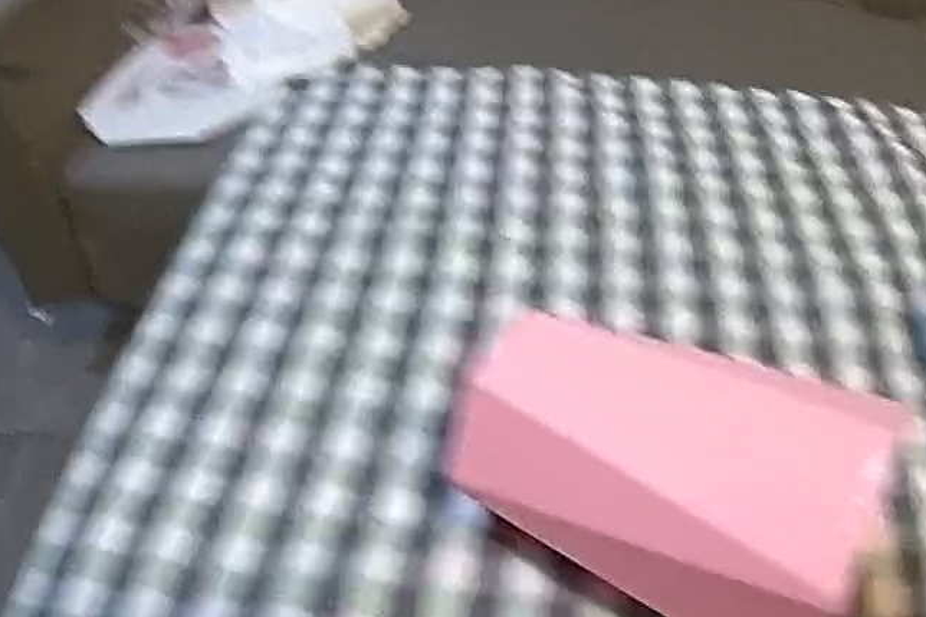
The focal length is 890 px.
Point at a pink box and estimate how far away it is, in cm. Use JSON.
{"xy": [725, 494], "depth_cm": 16.9}
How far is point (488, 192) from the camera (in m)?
0.330
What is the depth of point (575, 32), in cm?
88.7
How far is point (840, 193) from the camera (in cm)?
33.4
